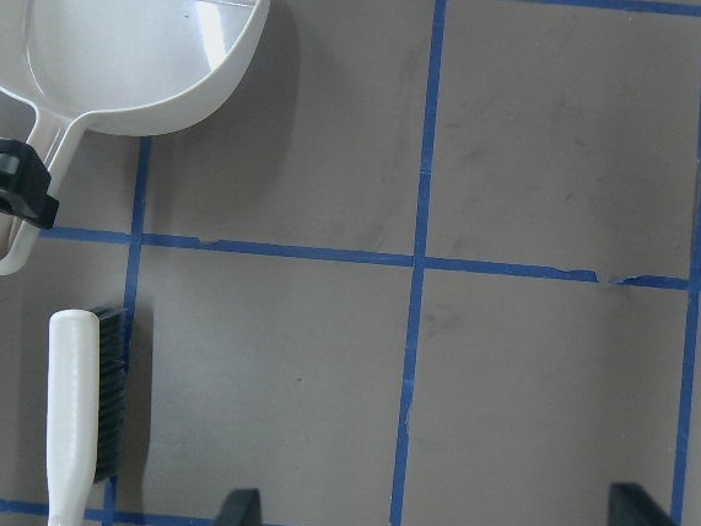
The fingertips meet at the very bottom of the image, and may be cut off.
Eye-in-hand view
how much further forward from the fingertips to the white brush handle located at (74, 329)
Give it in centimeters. Looks like 27.6 cm.
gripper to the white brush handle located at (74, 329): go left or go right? Going by the photo, left.
